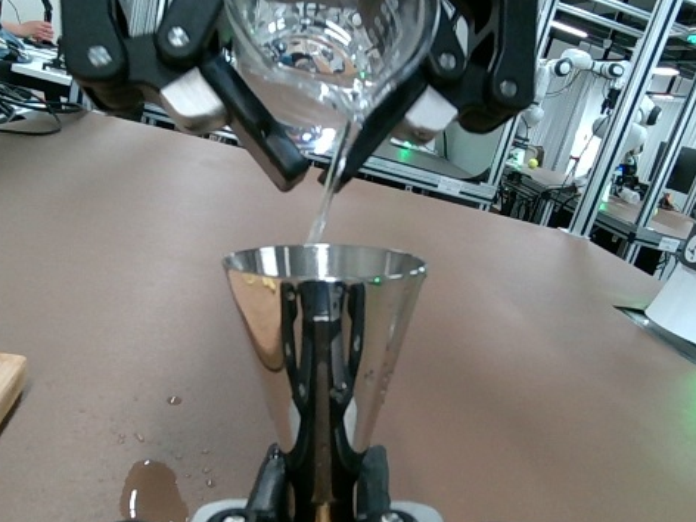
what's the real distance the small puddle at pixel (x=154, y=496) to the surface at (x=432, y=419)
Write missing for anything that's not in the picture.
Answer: ~193 millimetres
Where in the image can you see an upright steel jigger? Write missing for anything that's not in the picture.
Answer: (x=323, y=331)
